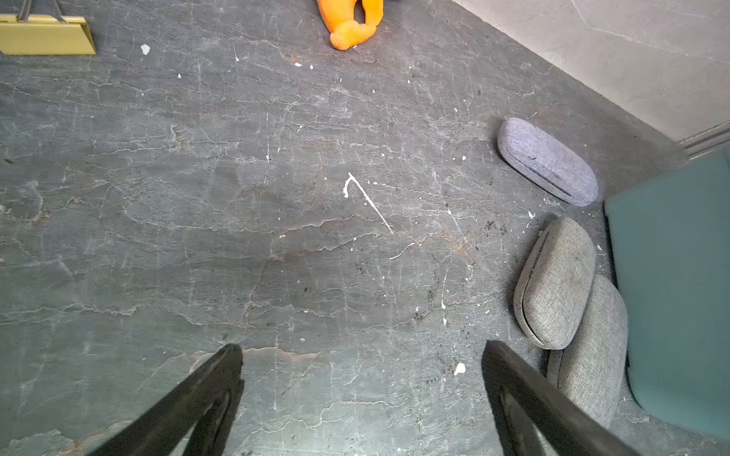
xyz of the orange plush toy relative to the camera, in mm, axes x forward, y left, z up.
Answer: (288, 18, 196)
